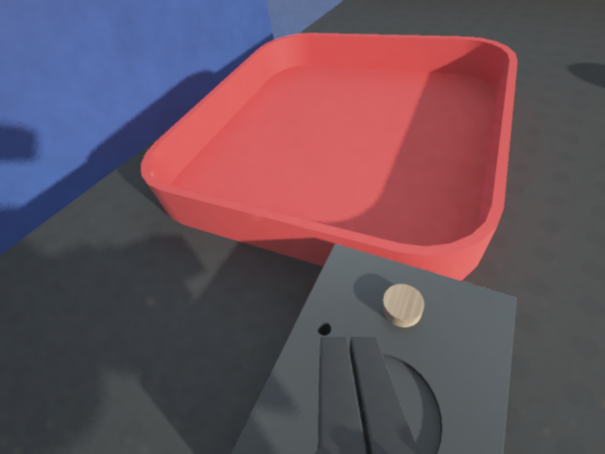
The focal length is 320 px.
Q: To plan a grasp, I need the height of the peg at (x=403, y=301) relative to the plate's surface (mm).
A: 7
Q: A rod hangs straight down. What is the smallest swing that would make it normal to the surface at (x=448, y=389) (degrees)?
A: 0
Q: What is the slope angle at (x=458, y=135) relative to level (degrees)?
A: 0
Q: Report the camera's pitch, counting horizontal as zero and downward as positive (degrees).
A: 49
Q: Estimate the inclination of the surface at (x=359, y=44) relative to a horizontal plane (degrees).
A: 90
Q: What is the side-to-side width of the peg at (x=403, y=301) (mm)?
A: 16
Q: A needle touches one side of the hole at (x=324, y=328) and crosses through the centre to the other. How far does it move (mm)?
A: 6
